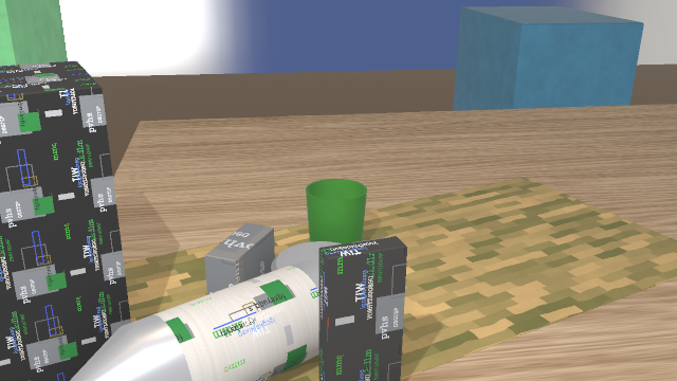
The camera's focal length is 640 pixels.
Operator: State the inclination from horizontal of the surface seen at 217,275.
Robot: 90°.
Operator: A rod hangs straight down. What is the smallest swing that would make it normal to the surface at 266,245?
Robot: 90°.
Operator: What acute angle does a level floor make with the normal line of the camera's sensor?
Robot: 21°.
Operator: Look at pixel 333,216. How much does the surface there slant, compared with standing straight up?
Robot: 4°.
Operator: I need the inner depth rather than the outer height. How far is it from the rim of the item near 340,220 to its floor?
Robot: 0.060m.
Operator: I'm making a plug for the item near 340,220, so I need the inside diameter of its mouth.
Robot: 0.056m.
